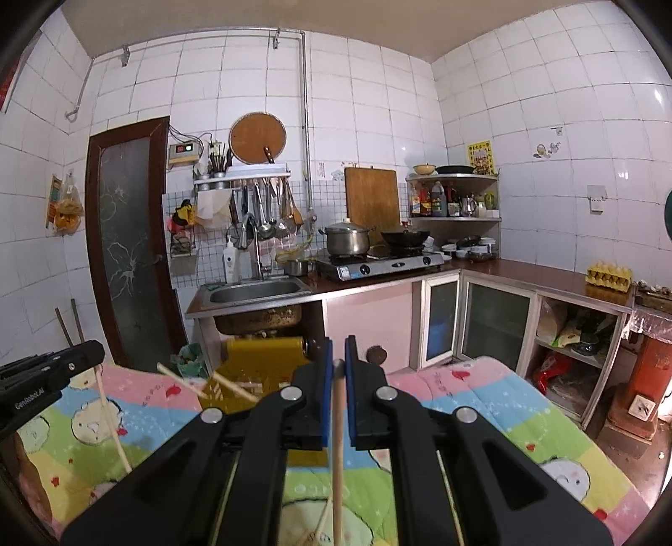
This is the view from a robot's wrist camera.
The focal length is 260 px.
[INFO] viewer distance to the point at (381, 278) (m): 1.33
[INFO] gas stove (x, y): (378, 263)
[INFO] the point at (530, 279) camera depth (m): 1.13
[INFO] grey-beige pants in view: No.
